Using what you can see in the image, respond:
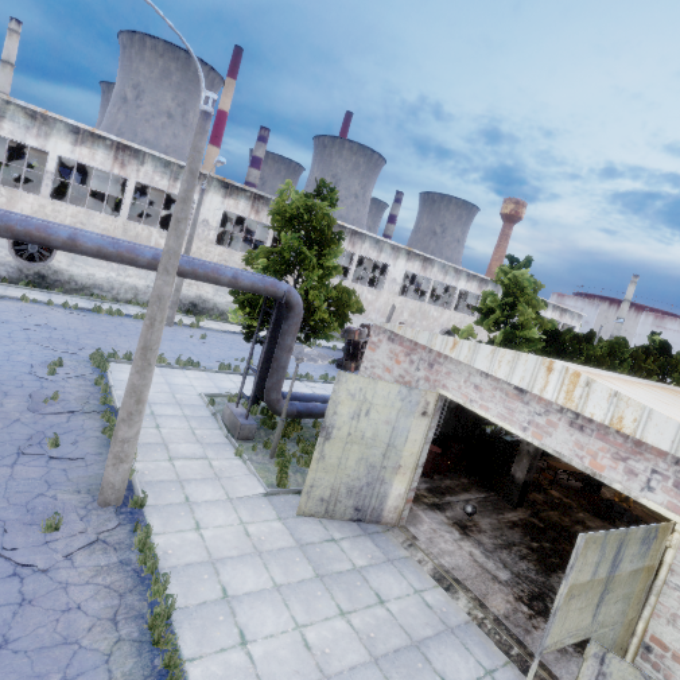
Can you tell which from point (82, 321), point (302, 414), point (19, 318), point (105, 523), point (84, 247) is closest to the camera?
point (105, 523)

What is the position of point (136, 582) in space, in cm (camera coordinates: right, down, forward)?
(-357, 427, 814)

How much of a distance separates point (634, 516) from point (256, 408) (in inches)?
606

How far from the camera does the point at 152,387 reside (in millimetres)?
17062

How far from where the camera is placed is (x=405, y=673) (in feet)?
25.1

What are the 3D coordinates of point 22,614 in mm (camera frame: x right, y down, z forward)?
(-4753, 4114, 7054)

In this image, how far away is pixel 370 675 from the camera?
7.48 metres

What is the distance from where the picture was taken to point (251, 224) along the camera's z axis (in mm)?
47790

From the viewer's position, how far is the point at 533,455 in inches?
575

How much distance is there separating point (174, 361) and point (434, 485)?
13030 millimetres

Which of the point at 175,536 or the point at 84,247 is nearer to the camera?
the point at 175,536

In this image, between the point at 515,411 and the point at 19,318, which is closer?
the point at 515,411

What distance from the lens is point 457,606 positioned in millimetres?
9591

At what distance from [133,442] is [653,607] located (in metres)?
10.2

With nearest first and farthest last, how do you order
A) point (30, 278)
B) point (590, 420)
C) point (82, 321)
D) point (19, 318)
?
point (590, 420), point (19, 318), point (82, 321), point (30, 278)

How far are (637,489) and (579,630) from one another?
2.59 metres

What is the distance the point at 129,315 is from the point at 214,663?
23.2 m

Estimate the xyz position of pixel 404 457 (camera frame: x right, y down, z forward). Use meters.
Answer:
(1.74, 3.05, 11.41)

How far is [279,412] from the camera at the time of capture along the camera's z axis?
15.2 m

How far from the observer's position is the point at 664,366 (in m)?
39.5

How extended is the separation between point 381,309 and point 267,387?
27.3 metres

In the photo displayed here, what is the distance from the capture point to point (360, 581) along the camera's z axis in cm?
961

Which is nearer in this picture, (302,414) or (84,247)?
(84,247)
